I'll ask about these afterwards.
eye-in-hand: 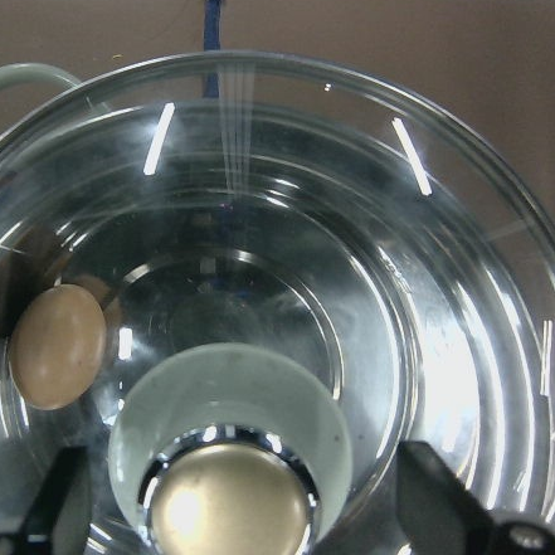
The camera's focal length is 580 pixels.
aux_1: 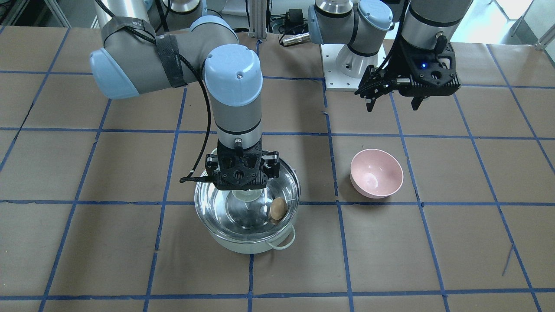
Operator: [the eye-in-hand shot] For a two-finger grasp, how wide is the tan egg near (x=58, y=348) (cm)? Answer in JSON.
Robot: {"result_cm": 4.6}
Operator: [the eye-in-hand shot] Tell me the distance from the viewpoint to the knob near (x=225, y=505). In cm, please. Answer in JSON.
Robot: {"result_cm": 15.1}
